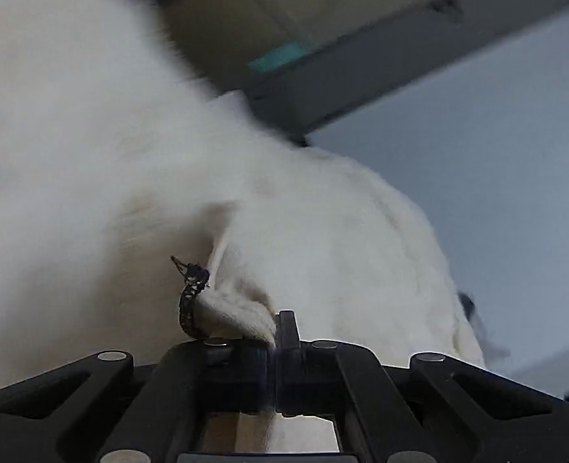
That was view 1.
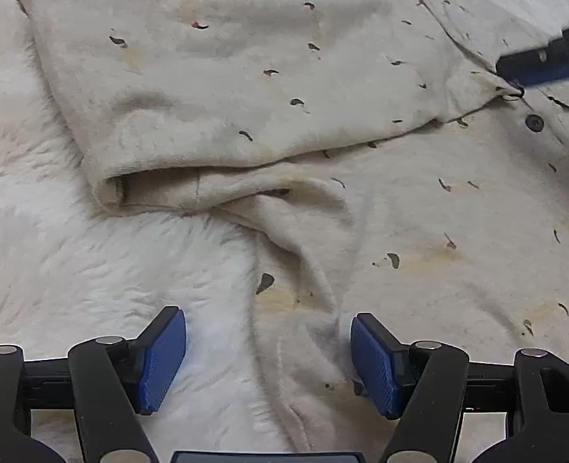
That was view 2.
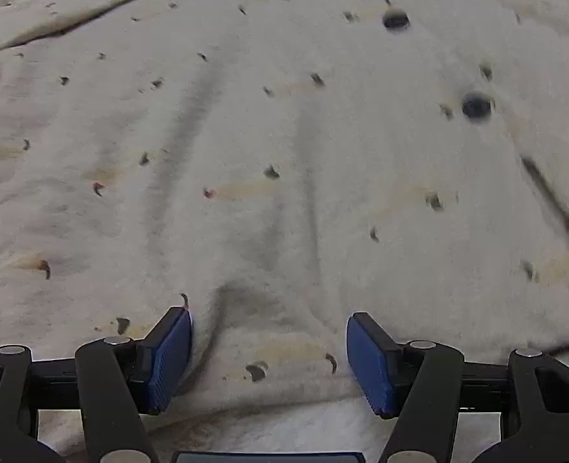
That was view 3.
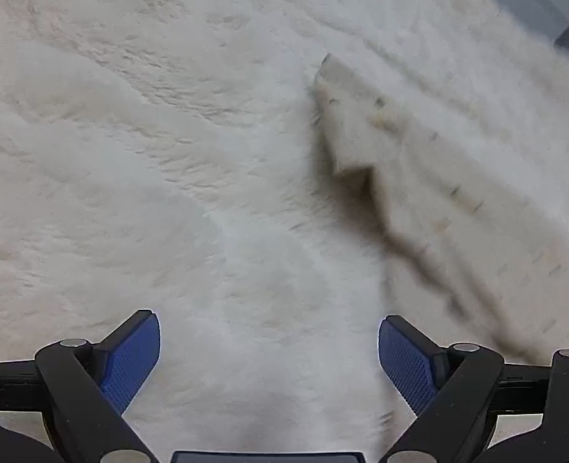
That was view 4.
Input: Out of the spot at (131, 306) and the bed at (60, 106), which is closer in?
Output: The spot at (131, 306).
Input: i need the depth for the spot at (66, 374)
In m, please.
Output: 0.08 m.
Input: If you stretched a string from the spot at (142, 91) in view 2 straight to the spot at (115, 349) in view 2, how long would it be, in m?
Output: 0.11 m.
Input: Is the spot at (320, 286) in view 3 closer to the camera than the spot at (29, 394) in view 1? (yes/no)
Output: No.
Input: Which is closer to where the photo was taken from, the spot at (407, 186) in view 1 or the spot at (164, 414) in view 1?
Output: The spot at (164, 414) in view 1.
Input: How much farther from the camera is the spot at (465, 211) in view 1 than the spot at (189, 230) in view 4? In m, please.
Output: 2.11 m.
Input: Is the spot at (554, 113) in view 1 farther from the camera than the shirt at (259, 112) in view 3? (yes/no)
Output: Yes.
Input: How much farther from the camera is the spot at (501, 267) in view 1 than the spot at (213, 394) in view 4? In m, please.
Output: 2.02 m.
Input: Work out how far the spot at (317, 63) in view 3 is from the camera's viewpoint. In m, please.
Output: 0.25 m.
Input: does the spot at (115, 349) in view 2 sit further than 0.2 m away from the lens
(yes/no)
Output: No.
